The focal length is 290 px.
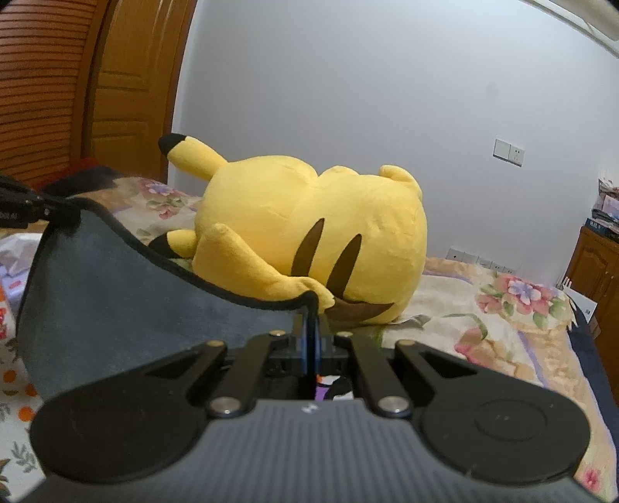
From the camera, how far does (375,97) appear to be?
48.81 inches

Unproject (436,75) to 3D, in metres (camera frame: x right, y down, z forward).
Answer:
(0.612, -0.874, 1.103)

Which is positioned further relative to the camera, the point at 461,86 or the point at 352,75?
the point at 352,75

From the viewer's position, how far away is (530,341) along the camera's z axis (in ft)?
1.432

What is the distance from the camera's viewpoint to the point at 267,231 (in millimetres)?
402

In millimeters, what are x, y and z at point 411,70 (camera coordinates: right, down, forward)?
(494, -905, 1133)

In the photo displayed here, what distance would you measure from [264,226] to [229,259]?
0.264 feet

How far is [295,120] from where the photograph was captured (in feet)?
4.607

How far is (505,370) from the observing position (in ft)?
1.181

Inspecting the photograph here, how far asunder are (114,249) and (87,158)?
0.802 m

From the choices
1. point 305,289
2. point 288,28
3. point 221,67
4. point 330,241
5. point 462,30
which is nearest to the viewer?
point 305,289

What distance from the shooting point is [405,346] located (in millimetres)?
85

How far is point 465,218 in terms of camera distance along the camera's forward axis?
1.287 meters

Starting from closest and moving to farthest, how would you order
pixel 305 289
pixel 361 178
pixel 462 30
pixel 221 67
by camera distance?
pixel 305 289
pixel 361 178
pixel 462 30
pixel 221 67

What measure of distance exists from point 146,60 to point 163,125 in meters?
0.468

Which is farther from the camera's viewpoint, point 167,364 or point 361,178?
point 361,178

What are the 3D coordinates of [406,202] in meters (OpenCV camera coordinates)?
(0.134, -0.074, 0.383)

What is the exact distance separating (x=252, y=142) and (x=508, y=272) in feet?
5.246

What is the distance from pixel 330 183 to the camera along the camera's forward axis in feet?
1.416

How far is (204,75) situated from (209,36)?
283 millimetres

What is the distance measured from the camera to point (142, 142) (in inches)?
56.05

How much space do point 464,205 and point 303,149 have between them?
88.0 centimetres
